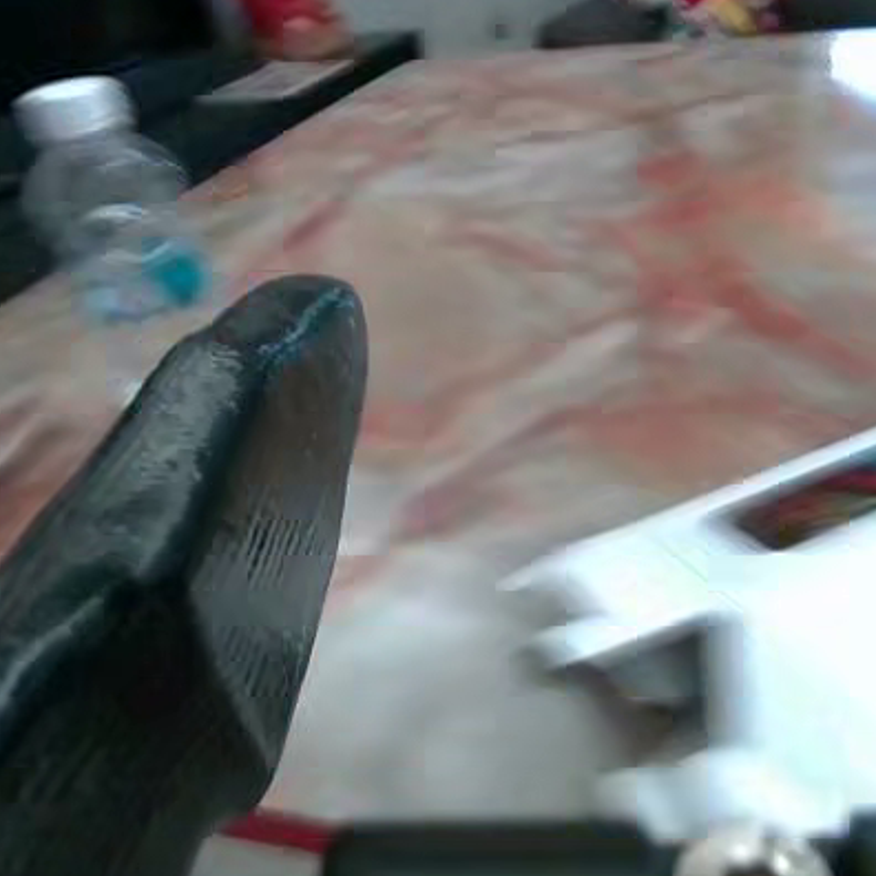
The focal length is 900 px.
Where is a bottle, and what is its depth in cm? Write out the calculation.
Position in the image: (102, 189)
Edge pixels: (66, 81), (149, 319)
Span in the image = sqrt((149 - 66)**2 + (319 - 81)**2) = 252 px
Actual span ~ 9.5 cm
Distance from the camera = focal length * actual span / span in the image = 900 * 9.5 / 252 = 33.9 cm
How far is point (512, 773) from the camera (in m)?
0.218
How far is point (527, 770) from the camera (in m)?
0.218
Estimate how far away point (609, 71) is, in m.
0.834
